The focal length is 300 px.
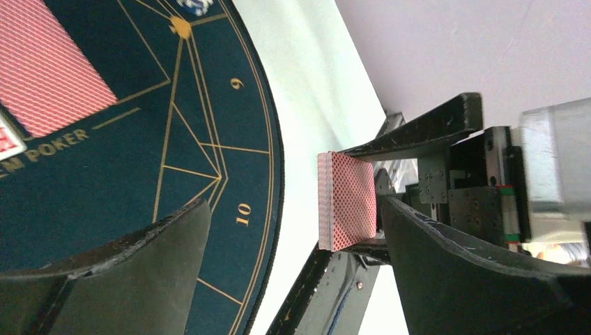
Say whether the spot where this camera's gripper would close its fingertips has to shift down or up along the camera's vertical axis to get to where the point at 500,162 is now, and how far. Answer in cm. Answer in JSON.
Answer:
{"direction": "up", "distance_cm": 2.1}

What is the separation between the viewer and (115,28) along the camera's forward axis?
0.822ft

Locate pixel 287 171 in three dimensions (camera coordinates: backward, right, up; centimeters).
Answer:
(-38.9, -1.3, -0.4)

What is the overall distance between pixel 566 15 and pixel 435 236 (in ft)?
2.073

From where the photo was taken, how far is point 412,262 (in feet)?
0.357

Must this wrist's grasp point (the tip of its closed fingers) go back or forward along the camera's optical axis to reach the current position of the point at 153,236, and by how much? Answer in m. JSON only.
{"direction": "back", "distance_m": 0.055}

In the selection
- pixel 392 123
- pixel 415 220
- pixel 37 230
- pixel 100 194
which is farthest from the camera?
pixel 392 123

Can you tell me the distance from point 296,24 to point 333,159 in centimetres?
34.7

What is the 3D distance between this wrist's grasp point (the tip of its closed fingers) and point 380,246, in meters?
0.090

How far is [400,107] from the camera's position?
72.1cm

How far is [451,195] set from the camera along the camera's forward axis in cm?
19.5

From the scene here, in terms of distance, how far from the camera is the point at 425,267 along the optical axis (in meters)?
0.098

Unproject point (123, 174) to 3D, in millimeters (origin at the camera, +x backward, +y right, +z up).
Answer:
(-236, -139, -5)

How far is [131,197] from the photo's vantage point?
23.8 cm

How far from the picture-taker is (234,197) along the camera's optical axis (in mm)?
315

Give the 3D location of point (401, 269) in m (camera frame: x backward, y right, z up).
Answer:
(-0.120, 0.042, -0.041)

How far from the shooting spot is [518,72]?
1.869ft

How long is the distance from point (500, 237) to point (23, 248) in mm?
276

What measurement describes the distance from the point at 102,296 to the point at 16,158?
7.28 inches

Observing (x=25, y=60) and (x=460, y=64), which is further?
(x=460, y=64)

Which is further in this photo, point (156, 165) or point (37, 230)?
point (156, 165)

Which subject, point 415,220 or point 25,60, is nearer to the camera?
point 415,220

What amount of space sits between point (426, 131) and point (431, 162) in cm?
4.8

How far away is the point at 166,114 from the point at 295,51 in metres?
0.248

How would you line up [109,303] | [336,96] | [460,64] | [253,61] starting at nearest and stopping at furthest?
[109,303] < [253,61] < [336,96] < [460,64]

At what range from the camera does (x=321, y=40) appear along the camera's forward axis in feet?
1.686

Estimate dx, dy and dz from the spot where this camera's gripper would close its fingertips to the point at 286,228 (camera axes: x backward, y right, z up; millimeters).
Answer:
(-220, -11, -57)
